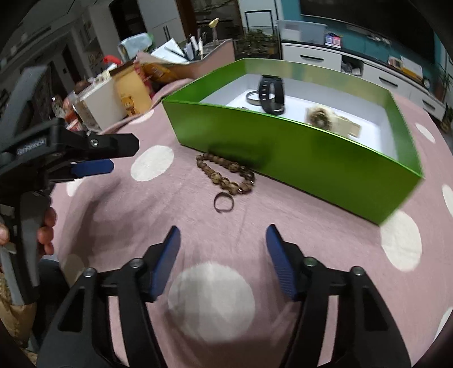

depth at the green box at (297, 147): 5.0in
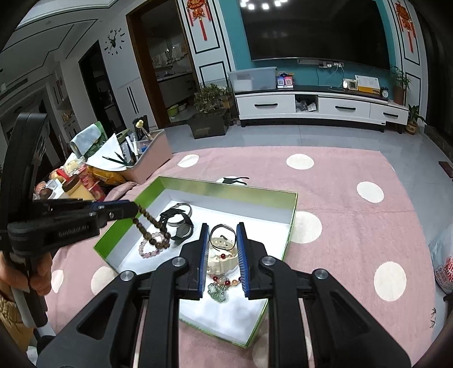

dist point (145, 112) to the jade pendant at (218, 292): 114.6in
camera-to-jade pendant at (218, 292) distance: 7.9in
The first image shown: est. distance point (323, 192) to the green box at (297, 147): 2.1in
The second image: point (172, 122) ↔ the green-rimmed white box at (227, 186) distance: 111.7in
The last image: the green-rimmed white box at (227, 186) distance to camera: 11.2in
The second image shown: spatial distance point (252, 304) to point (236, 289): 1.3in
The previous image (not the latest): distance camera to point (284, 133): 4.9in
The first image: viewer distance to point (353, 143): 3.6in
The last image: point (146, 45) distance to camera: 74.6in
